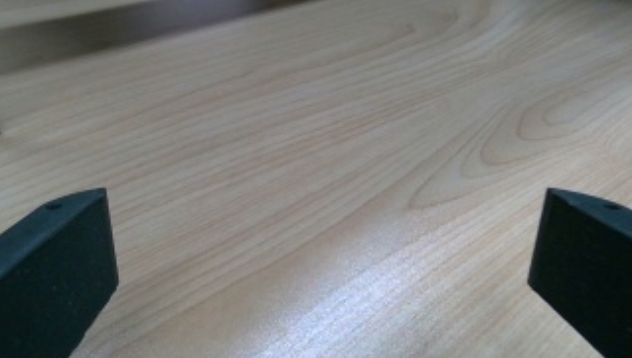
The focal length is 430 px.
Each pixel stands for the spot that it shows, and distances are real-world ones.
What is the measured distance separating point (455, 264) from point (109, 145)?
0.688 feet

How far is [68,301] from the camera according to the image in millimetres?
71

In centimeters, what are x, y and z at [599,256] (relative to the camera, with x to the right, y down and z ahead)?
(5.3, 1.4, 8.5)

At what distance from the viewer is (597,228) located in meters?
0.085

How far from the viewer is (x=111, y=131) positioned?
0.886ft

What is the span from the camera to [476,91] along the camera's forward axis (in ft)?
1.113

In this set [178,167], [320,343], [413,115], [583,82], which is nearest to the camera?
[320,343]

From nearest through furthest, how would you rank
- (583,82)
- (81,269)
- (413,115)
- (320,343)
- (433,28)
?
(81,269) < (320,343) < (413,115) < (583,82) < (433,28)

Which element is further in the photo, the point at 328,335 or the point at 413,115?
the point at 413,115

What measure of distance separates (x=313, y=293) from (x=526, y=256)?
0.104 meters

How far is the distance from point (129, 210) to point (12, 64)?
0.230 meters

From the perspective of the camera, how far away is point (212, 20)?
43.3 centimetres

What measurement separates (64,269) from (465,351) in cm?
15.0

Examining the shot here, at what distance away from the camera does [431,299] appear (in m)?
0.187

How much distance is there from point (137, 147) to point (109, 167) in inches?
0.90

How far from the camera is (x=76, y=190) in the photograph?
0.734ft

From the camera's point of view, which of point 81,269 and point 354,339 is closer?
point 81,269

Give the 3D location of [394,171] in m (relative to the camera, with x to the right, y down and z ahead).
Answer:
(0.045, -0.005, 0.255)

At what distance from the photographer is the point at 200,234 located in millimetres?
206

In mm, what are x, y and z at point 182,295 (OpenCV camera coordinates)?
(-57, 50, 178)

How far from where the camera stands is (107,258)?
0.086m

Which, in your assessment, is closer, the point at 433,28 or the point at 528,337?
the point at 528,337

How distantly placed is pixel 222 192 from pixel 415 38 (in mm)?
279
